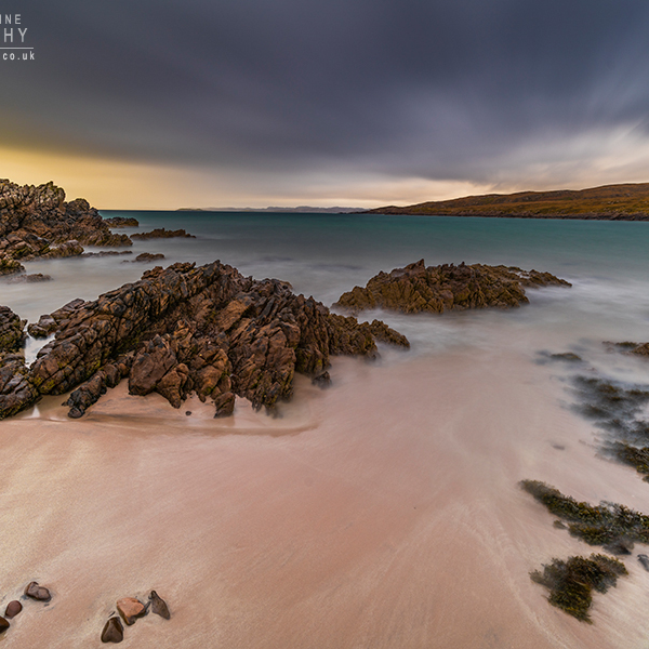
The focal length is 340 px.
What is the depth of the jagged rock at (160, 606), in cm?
357.0
